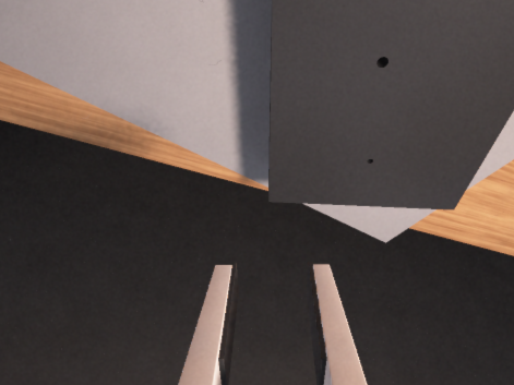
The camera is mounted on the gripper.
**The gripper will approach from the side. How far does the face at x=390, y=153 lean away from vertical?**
90 deg.

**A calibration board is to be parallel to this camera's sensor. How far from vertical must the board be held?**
43 deg.

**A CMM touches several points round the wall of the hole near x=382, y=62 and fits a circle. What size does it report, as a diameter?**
7 millimeters.

